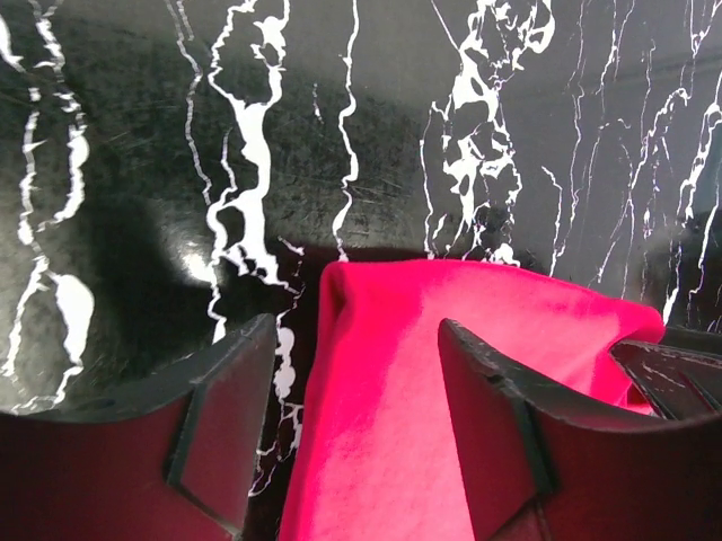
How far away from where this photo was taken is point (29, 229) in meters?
0.122

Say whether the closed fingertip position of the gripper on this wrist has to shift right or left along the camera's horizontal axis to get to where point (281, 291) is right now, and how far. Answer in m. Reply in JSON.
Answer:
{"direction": "left", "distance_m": 0.028}

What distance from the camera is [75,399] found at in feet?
0.444

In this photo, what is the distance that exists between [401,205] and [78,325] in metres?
0.123

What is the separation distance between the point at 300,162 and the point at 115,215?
2.48 inches

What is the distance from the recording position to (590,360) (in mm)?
246

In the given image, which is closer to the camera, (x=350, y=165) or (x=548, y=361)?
(x=350, y=165)

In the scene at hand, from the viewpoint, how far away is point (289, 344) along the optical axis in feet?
0.557

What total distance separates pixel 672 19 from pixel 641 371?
209mm

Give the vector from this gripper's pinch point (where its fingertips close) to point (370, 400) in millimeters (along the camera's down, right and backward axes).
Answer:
(29, 5, -20)

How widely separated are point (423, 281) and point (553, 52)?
0.138 m

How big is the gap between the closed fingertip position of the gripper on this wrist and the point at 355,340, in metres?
0.012

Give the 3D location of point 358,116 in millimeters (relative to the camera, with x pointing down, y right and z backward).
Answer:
(-60, -2, -167)

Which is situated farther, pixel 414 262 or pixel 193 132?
pixel 414 262

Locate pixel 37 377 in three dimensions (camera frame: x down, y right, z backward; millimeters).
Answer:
(30, -96, -129)

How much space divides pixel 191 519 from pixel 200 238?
0.298 ft

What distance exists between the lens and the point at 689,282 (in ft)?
1.095

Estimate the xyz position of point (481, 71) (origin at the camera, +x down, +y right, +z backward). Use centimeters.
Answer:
(-9.0, 5.2, -19.3)

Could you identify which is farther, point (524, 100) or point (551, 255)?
point (551, 255)

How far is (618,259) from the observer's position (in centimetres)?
27.7

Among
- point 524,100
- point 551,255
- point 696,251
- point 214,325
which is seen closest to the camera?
point 214,325

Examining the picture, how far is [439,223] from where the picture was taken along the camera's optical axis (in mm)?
197

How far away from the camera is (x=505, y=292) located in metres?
0.197

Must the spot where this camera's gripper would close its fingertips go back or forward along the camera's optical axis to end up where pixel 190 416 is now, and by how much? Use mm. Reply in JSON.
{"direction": "back", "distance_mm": 73}

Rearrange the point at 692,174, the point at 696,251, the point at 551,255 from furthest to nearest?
the point at 696,251, the point at 692,174, the point at 551,255

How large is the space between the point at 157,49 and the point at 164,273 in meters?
0.068

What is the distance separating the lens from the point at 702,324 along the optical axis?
360 millimetres
